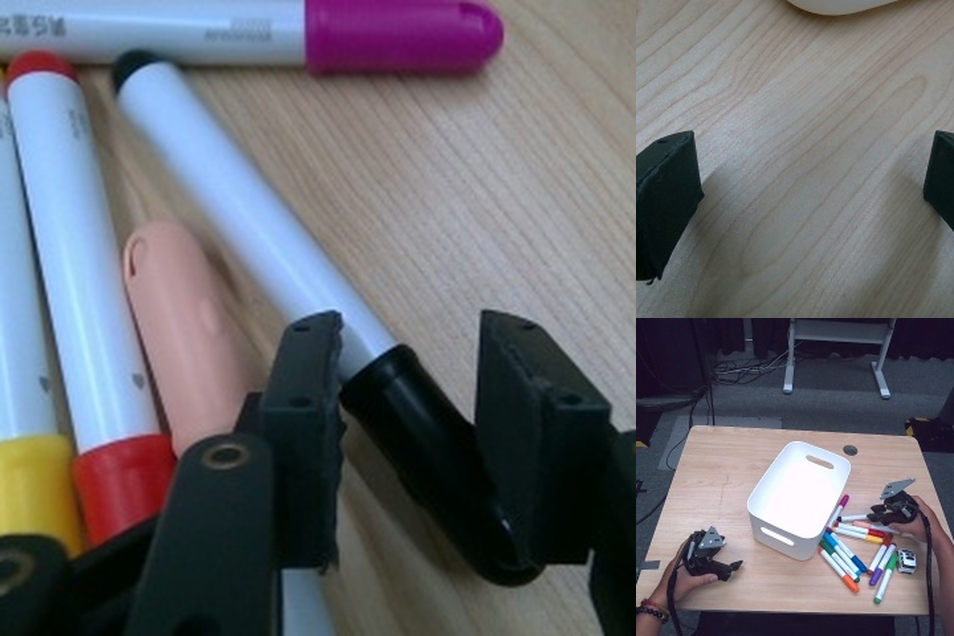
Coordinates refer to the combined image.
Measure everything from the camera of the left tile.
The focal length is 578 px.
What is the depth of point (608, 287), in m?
0.132
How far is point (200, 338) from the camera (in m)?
0.109
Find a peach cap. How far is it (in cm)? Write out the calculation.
Location: (187, 329)
Edges: (144, 345), (230, 318)
Size in pixels = √((230 - 144)² + (345 - 318)²) = 90 px
Real size ≈ 1.7 cm
Distance from the camera = focal length × real size / size in pixels = 578 × 1.7 / 90 = 10.9 cm
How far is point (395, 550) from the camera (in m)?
0.112
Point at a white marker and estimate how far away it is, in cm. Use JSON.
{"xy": [240, 216], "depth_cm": 11.9}
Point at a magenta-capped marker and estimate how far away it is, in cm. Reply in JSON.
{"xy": [202, 30], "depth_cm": 13.1}
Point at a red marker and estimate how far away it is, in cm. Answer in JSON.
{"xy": [78, 266], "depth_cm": 11.1}
